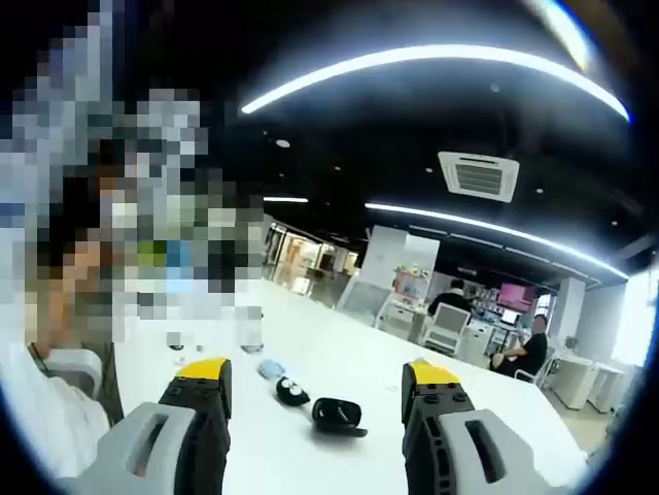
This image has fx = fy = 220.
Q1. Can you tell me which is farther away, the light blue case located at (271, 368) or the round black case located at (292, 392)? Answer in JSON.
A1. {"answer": "light blue case"}

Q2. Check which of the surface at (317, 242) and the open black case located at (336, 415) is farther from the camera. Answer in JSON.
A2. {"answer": "surface at (317, 242)"}

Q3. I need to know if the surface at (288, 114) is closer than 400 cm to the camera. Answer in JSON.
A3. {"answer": true}

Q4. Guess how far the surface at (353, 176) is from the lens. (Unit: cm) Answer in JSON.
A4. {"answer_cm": 342.9}

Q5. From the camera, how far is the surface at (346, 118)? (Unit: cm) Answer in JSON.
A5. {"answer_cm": 204.7}

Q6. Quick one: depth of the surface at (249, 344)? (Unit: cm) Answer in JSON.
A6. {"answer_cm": 51.2}

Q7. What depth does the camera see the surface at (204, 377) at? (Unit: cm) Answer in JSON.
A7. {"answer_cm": 8.1}

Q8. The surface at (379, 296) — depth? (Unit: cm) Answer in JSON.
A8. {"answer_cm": 173.6}

